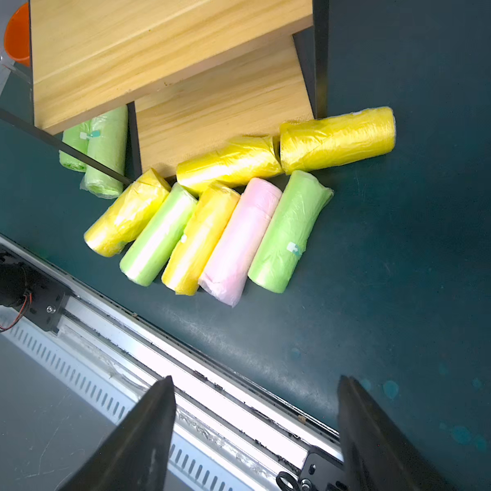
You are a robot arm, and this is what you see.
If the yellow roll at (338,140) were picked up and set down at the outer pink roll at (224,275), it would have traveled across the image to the left.
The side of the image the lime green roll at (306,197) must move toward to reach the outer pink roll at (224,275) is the left.
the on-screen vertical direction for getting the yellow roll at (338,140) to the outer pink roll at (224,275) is down
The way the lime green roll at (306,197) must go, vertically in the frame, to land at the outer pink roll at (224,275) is down.
